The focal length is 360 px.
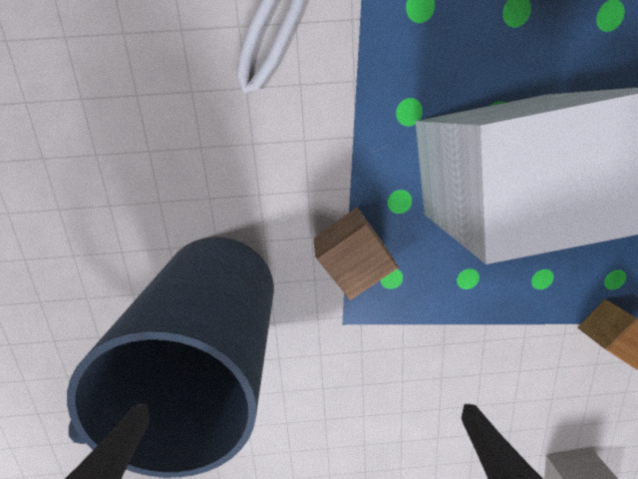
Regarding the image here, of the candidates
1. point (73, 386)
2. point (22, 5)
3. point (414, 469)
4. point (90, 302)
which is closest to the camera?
point (73, 386)

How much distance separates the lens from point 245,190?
0.21m

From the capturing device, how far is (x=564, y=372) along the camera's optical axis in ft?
0.88

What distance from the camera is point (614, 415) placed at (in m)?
0.28

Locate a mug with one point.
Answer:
(179, 377)

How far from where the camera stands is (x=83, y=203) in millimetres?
208

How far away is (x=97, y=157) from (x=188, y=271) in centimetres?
9.2

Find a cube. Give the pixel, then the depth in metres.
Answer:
[353,253], 0.191 metres

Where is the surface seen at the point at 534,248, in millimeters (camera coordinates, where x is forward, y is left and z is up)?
(147, -88, -4)

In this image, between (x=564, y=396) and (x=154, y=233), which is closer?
(x=154, y=233)

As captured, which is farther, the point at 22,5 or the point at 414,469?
the point at 414,469

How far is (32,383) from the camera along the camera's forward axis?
24.7 centimetres

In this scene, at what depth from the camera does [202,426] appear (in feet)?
0.55

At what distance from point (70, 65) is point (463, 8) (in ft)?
0.67

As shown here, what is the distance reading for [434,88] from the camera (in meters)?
0.20

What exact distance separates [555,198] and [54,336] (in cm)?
29.3

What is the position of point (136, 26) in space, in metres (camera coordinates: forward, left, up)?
(0.181, 0.092, 0.107)

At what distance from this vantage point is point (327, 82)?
19.4cm

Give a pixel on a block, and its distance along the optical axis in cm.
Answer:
[533,173], 13.6 cm

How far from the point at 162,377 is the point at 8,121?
15.9cm
